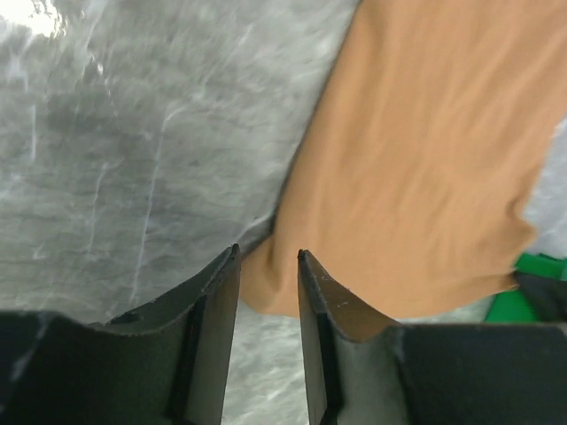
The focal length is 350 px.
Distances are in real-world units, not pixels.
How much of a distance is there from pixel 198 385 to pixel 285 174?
5.47 inches

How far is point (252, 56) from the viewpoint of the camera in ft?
0.551

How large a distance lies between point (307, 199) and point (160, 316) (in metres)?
0.146

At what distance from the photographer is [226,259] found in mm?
127

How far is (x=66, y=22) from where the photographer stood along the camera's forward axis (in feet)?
0.406

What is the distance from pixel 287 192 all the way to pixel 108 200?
0.097m

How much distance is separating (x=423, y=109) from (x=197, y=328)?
0.240 meters

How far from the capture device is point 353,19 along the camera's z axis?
7.71 inches

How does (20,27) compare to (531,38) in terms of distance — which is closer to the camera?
(20,27)

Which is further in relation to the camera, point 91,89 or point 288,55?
point 288,55

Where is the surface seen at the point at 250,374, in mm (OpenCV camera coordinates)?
(-22, 111, 241)

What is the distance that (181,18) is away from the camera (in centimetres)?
14.5

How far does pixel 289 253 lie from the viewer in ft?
0.699

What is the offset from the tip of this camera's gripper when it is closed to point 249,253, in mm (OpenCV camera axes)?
(-14, 6, 58)

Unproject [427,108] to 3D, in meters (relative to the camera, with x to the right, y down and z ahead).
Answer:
(0.110, -0.080, 0.260)

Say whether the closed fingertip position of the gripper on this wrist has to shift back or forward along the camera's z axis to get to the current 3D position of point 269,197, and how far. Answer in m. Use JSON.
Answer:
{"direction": "forward", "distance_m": 0.052}

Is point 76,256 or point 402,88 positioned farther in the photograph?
point 402,88

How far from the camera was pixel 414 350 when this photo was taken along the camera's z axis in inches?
1.27

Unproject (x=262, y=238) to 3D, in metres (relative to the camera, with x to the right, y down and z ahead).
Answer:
(-0.012, 0.014, 0.209)

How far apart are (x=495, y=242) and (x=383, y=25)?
1.019 ft

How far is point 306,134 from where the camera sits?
0.203 meters

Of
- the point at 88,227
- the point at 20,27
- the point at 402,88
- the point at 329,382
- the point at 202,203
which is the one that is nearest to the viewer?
the point at 329,382

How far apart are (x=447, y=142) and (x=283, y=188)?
169 millimetres

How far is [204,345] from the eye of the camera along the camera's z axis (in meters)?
0.087

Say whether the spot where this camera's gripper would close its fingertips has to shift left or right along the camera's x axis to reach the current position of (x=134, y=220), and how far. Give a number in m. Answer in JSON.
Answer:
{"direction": "left", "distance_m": 0.063}

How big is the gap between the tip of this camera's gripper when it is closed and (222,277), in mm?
41

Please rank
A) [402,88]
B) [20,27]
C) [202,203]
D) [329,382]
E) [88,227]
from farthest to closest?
[402,88], [202,203], [88,227], [20,27], [329,382]
